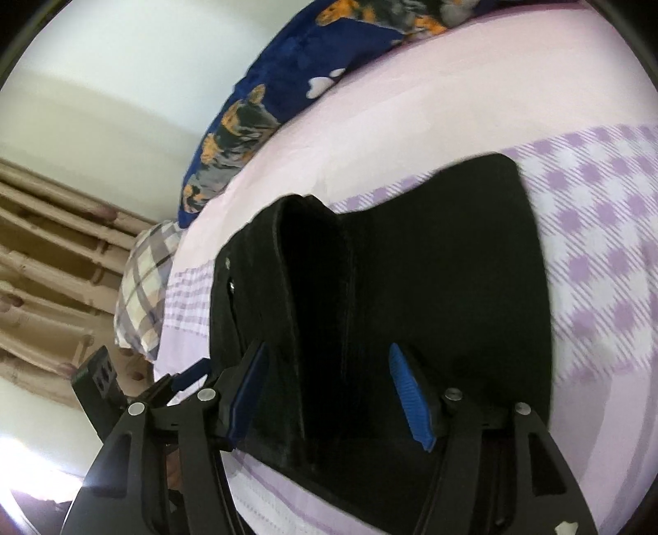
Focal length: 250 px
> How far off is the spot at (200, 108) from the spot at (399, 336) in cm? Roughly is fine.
approx. 66 cm
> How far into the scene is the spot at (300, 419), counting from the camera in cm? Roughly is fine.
approx. 12 cm
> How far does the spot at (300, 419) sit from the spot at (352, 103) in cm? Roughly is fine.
approx. 32 cm
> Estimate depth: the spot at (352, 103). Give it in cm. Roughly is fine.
approx. 25 cm
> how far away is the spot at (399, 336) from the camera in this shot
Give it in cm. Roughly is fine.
approx. 13 cm
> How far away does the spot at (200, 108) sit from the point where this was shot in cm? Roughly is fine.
approx. 45 cm
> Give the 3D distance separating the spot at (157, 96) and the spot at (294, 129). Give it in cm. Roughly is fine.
approx. 44 cm
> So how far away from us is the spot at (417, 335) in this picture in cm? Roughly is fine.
approx. 12 cm
